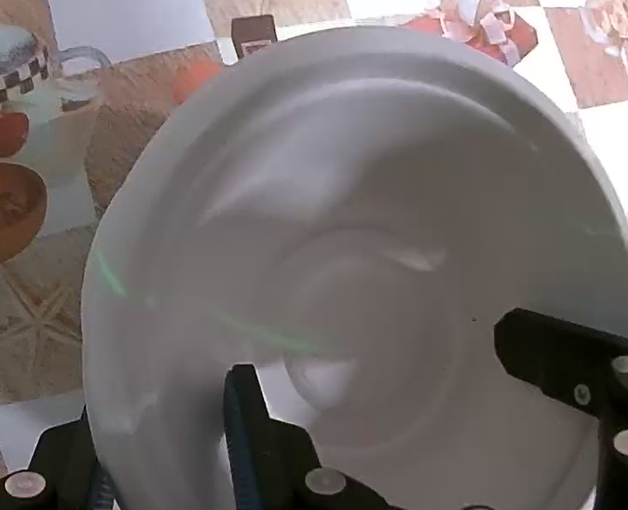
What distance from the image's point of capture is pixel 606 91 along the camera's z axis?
29.2 cm

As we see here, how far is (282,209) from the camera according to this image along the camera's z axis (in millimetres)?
133

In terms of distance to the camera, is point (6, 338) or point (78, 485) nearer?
point (78, 485)

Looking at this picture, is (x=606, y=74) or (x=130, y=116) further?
(x=606, y=74)

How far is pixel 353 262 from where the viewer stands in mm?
148

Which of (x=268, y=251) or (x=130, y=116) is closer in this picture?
(x=268, y=251)

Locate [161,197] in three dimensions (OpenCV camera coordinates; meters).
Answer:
(-0.028, -0.011, 0.094)

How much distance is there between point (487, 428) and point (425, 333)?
34mm

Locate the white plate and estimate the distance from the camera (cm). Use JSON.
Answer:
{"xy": [358, 282], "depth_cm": 14.9}

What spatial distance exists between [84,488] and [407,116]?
0.352 feet

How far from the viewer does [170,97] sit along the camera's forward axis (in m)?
0.216

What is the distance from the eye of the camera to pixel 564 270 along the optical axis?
13.4cm

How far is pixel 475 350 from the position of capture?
152 mm

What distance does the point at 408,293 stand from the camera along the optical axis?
0.501 feet

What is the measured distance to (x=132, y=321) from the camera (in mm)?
92

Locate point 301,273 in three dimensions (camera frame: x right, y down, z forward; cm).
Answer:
(-0.3, 0.5, 14.2)

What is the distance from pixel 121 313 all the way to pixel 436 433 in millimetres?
103

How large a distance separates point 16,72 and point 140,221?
16.1 cm
